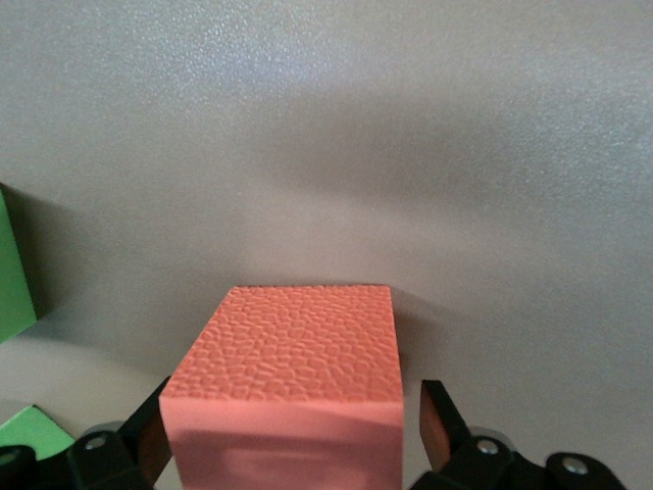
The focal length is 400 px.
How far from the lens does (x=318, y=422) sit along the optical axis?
3.76 inches

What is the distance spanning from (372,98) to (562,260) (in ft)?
0.281

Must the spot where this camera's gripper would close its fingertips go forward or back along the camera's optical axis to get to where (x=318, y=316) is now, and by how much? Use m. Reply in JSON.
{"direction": "back", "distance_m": 0.036}

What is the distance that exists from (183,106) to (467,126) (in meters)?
0.092

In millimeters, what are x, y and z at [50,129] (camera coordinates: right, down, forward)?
(-97, -42, 136)

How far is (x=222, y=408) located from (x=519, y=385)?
119 mm

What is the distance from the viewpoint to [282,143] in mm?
131

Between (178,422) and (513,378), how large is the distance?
0.408 feet

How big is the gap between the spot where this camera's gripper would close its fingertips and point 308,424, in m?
0.071

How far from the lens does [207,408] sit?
9.7 cm

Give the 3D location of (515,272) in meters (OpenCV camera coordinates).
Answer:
(0.066, 0.008, 0.139)

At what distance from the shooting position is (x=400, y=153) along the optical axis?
0.129m

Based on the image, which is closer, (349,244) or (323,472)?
(323,472)

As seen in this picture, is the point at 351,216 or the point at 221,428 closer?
the point at 221,428

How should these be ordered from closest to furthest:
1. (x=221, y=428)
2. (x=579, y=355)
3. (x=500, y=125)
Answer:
(x=221, y=428) → (x=500, y=125) → (x=579, y=355)

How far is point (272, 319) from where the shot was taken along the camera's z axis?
12.9 centimetres

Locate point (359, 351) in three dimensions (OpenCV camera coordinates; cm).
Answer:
(0.8, 2.8, 11.0)

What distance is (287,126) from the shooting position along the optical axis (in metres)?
0.129

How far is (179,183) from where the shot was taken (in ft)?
0.457

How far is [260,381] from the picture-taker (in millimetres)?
101

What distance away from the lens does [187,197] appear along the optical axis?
5.54 inches

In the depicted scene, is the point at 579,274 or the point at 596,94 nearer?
the point at 596,94

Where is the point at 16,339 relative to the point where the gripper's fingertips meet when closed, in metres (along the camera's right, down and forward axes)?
(-0.126, -0.023, 0.007)

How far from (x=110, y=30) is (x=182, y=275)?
8.5 cm

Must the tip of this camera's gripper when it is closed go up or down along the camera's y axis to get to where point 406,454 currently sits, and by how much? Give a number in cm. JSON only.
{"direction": "down", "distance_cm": 2.9}

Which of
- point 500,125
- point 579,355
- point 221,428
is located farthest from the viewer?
point 579,355

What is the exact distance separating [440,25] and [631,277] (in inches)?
4.19
